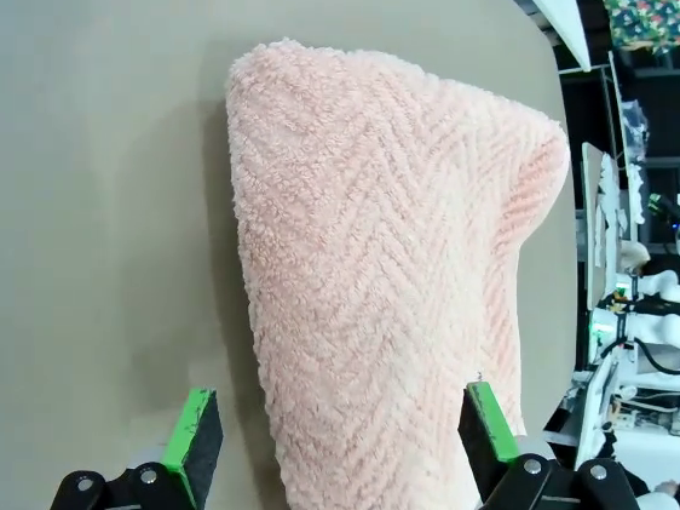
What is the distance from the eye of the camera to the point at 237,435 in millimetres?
177

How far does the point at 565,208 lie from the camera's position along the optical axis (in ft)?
2.026

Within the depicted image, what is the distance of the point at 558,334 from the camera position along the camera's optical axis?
58.2 centimetres

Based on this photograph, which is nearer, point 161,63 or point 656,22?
point 161,63

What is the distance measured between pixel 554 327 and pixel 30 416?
613 millimetres

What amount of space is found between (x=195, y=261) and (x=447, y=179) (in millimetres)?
106

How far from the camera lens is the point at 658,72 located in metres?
2.992

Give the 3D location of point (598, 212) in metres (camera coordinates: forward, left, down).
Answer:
(1.445, -0.964, -0.167)

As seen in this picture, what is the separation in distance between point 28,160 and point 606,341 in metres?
1.781

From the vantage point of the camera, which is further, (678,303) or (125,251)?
(678,303)

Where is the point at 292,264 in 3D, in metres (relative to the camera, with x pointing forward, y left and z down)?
(0.141, 0.015, 0.003)

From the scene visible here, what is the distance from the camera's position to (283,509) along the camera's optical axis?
0.637 ft

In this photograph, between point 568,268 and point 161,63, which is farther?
point 568,268

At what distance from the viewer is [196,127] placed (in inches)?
6.54

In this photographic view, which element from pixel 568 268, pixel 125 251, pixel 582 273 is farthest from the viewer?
pixel 582 273

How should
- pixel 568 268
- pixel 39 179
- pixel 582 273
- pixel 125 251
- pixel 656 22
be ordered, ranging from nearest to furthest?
pixel 39 179 < pixel 125 251 < pixel 568 268 < pixel 582 273 < pixel 656 22

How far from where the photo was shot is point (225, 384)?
0.175 meters

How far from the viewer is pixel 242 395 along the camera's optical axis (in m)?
0.180

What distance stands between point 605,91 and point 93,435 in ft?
13.588

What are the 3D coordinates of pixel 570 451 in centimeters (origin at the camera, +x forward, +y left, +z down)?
(162.3, -102.3, 85.8)

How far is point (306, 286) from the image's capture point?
142 mm

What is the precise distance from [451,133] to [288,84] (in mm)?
71

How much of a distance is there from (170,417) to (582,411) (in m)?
2.133
